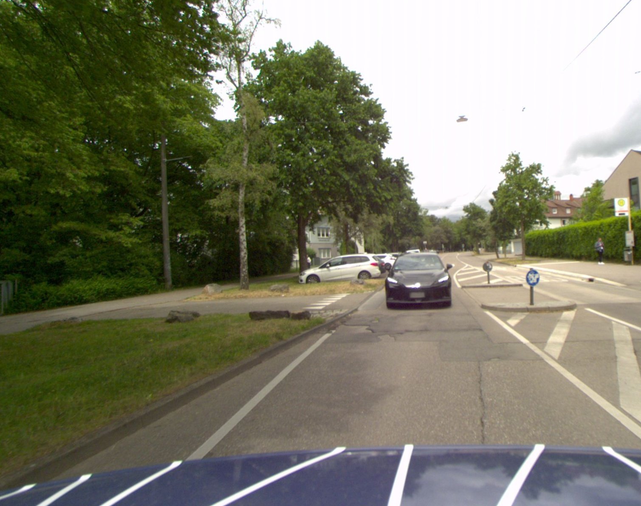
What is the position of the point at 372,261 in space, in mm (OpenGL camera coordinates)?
(3047, -448, -21380)

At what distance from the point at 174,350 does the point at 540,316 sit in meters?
8.24

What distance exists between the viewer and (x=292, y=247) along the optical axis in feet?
124

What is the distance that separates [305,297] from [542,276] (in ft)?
50.3

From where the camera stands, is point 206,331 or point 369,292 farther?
point 369,292

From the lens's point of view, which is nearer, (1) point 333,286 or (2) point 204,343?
(2) point 204,343

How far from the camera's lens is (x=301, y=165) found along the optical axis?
20.0 meters

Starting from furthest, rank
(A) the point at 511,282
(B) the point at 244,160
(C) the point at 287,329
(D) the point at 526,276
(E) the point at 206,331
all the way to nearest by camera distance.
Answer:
(D) the point at 526,276
(A) the point at 511,282
(B) the point at 244,160
(E) the point at 206,331
(C) the point at 287,329

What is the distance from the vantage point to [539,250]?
126 feet

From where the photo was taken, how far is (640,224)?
17.9m

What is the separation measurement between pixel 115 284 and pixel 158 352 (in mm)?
13018

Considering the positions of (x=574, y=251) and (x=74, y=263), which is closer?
(x=74, y=263)

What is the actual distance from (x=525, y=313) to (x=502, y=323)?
2.11 m

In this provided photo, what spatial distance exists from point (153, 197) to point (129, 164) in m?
3.50

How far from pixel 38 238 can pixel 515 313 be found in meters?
18.6

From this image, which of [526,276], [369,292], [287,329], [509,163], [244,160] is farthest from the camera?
[509,163]

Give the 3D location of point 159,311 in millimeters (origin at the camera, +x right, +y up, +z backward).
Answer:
(-5122, -1966, -14644)

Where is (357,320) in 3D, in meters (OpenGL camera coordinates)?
(1.00, -1.68, -9.63)

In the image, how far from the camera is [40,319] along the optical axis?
15143mm

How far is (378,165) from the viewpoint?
896 inches

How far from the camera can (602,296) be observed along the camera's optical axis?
1206 cm

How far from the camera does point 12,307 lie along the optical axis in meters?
18.0

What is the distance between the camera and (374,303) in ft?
40.4
